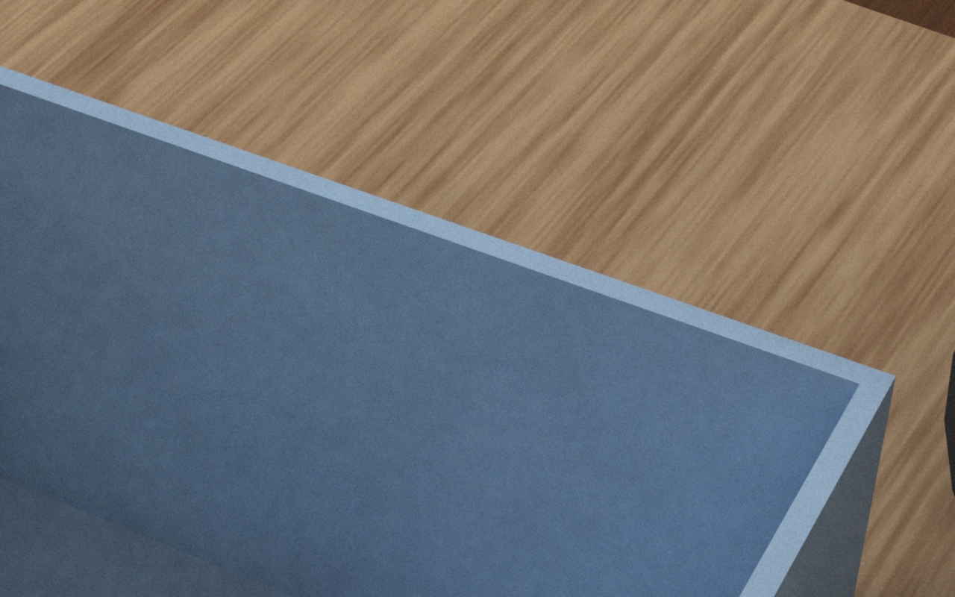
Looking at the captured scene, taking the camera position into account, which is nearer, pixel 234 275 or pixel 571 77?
pixel 234 275

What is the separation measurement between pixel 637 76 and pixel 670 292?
0.293 feet

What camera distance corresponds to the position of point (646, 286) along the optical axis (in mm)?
638

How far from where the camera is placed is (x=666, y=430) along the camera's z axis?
46.9cm

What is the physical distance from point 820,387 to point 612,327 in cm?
4.0

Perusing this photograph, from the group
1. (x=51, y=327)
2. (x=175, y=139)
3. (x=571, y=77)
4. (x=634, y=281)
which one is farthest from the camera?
(x=571, y=77)

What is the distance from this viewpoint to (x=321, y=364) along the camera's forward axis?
0.503 metres

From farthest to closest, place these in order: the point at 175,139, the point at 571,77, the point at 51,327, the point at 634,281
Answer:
the point at 571,77, the point at 634,281, the point at 51,327, the point at 175,139

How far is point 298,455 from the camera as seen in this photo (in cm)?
52.4

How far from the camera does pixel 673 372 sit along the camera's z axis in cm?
46.0

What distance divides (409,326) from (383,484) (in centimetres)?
4.6

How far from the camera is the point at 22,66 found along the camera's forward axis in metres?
0.699

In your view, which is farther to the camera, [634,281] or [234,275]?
[634,281]

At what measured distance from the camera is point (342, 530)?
533mm

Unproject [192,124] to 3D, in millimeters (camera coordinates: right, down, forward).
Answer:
(-76, -47, 682)

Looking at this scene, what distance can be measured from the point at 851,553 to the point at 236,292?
0.131 m

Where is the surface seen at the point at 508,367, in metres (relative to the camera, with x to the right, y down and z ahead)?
(0.006, 0.013, 0.479)

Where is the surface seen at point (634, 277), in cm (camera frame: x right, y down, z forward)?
(4.0, -0.5, 64.1)

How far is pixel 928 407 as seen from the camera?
60.9cm

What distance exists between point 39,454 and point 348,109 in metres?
0.162

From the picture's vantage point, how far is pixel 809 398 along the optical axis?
0.448 metres

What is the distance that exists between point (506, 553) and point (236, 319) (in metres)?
0.072

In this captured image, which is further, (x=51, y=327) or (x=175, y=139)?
(x=51, y=327)
